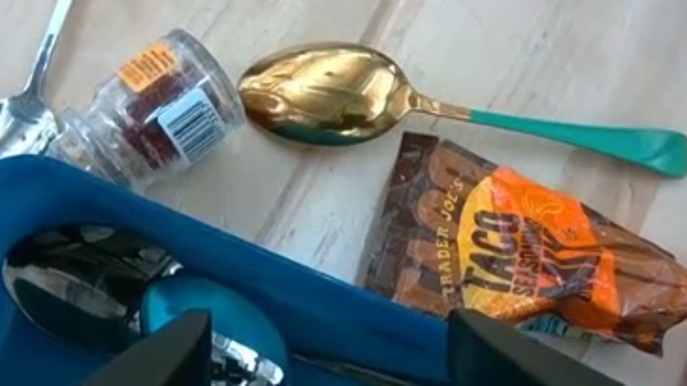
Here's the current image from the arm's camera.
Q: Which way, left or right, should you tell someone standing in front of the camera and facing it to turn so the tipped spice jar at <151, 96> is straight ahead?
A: right
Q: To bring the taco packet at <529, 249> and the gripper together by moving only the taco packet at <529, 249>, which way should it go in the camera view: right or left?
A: left
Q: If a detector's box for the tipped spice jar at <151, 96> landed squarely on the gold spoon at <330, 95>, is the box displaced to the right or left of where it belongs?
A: right
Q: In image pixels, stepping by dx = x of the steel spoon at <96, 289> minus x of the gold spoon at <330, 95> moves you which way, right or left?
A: left
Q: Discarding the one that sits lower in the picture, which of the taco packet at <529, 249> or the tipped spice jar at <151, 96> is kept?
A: the tipped spice jar
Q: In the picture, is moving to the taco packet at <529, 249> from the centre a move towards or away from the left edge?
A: away from
